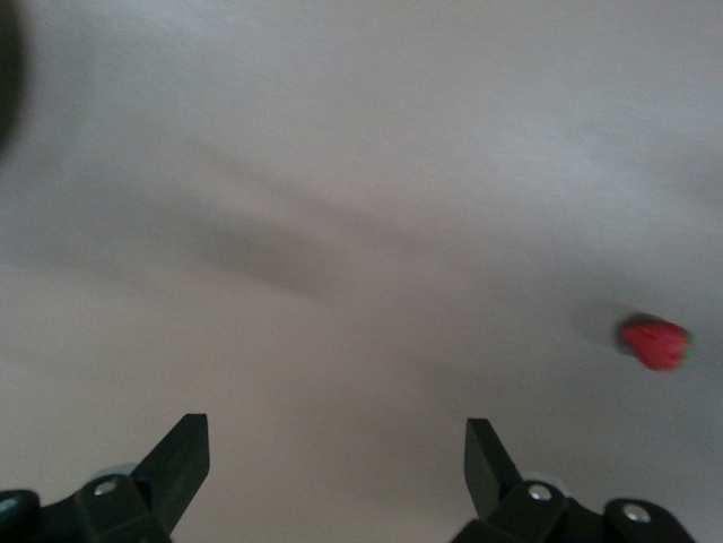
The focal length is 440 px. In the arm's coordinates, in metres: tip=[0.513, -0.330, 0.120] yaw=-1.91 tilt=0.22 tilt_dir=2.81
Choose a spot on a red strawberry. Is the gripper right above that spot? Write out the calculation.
Red strawberry: at (659, 344)
Going straight down, the gripper lands at: (348, 314)
Gap right in the image ≈ 0.192 m
Gap up in the image ≈ -0.014 m
Image right, in the arm's axes = (cos(yaw), sin(yaw)) = (cos(-1.91), sin(-1.91)) = (-0.333, -0.943)
Image up, in the arm's axes = (-sin(yaw), cos(yaw)) = (0.943, -0.333)
Move = gap right × image right + gap up × image up = 0.192 × (-0.333, -0.943) + (-0.014) × (0.943, -0.333) = (-0.077, -0.176) m
Target = tip + move = (0.513, -0.330) + (-0.077, -0.176) = (0.436, -0.506) m
Length of the move = √((-0.077)² + (-0.176)²) = 0.192 m
Lined up (within 0.02 m)? 0.192 ≥ 0.02, so no
